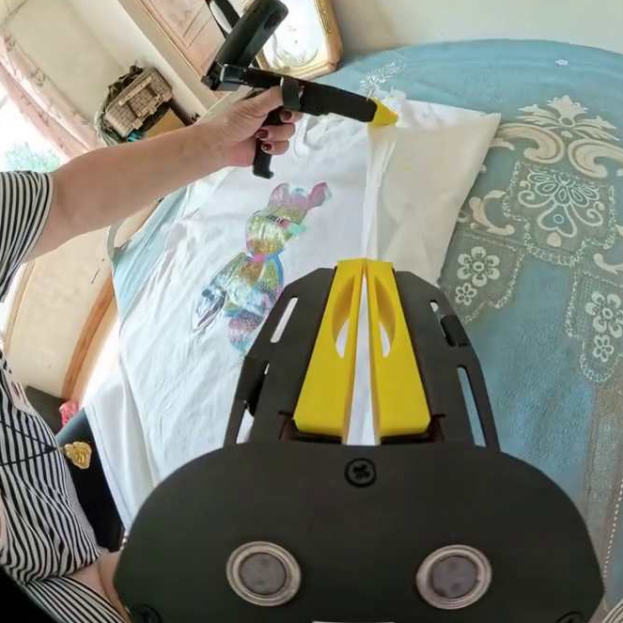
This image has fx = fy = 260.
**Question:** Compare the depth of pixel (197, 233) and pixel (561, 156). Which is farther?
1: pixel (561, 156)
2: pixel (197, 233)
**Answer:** 2: pixel (197, 233)

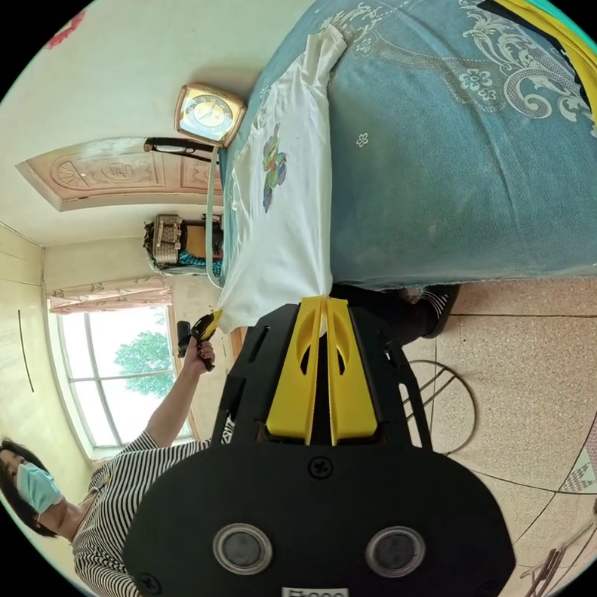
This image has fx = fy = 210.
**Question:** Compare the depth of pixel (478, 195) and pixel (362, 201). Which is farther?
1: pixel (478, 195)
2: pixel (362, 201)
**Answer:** 2: pixel (362, 201)

